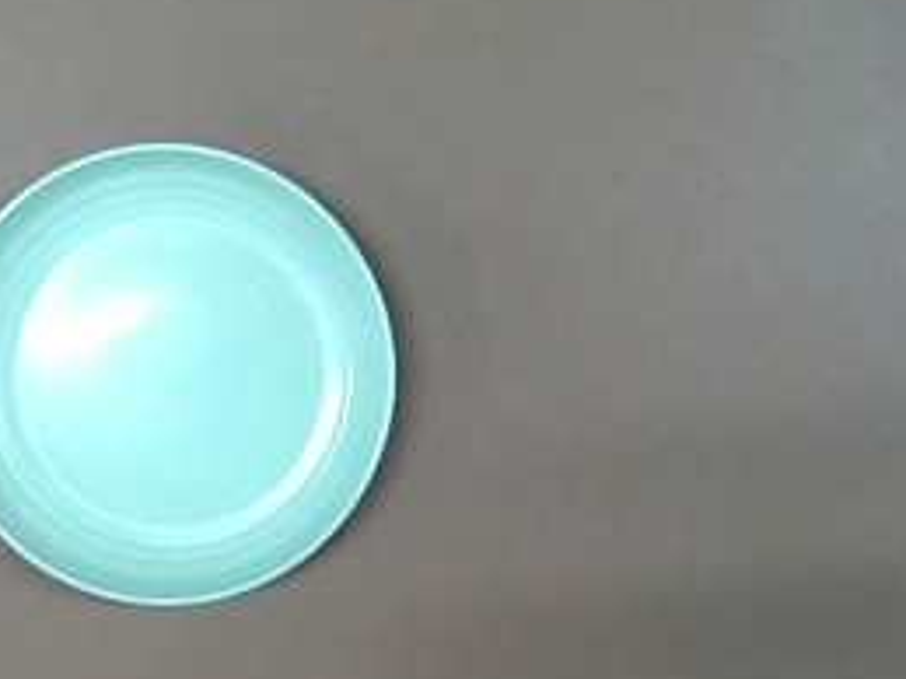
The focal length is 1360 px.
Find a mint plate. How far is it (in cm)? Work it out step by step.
Position in the image: (166, 372)
Endpoints: (166, 145), (166, 603)
Apparent size = 603 − 145 = 458 px
Actual size ≈ 19.9 cm
Depth = focal length × actual size ÷ apparent size = 1360 × 19.9 ÷ 458 = 59.1 cm
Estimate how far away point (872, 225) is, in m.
0.600
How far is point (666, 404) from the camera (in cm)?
60.8
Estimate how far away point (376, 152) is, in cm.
60.2
